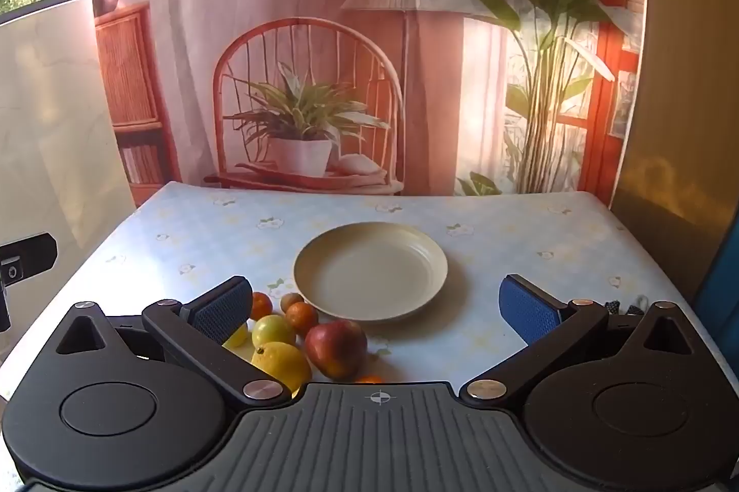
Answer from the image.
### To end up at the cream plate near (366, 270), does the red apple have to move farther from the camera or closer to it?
Farther

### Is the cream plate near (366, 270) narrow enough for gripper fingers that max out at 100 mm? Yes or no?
No

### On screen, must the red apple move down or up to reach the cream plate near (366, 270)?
Up

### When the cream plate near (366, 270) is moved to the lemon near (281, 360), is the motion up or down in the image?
Down

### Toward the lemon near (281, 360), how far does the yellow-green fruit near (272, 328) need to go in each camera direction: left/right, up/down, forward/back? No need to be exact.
Right: 21 mm, down: 11 mm, back: 52 mm

